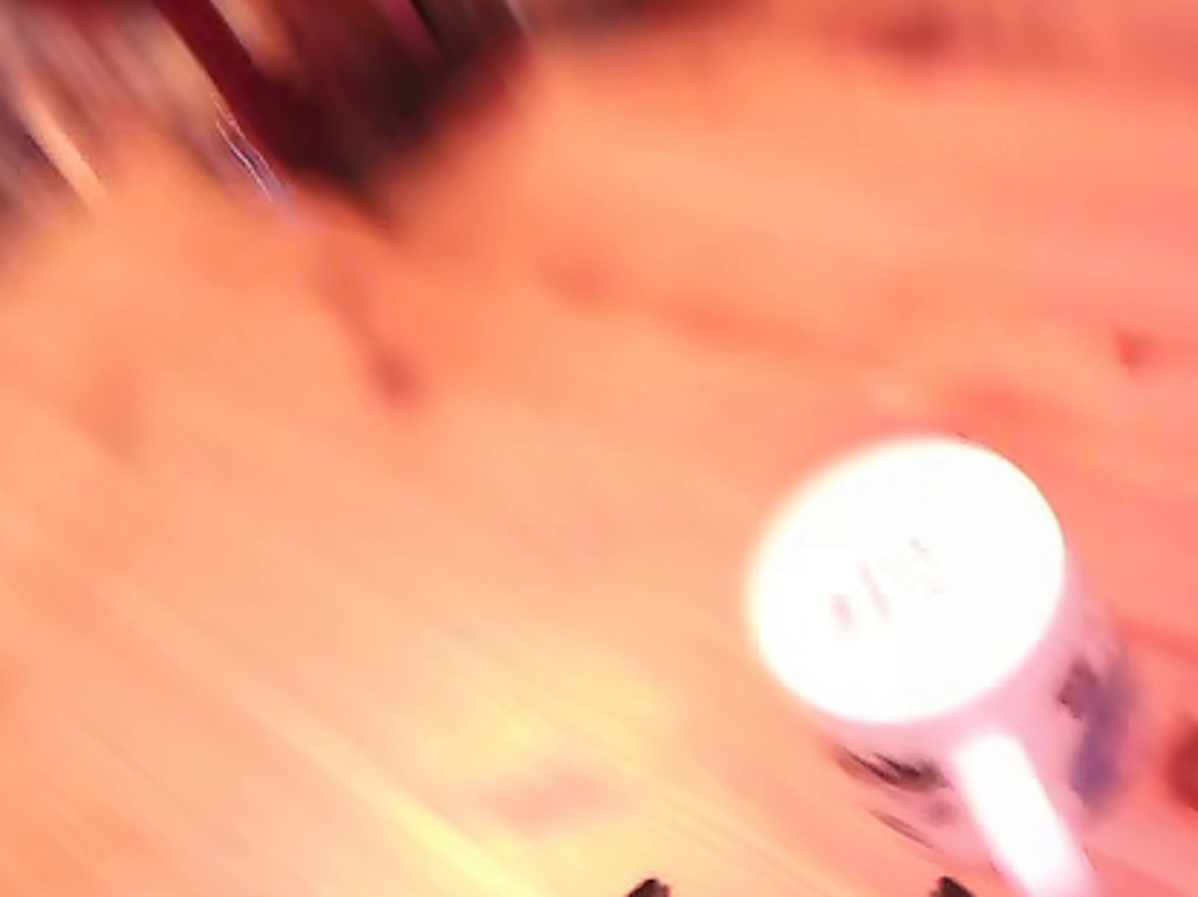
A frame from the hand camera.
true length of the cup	113 mm
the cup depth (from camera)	289 mm
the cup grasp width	69 mm
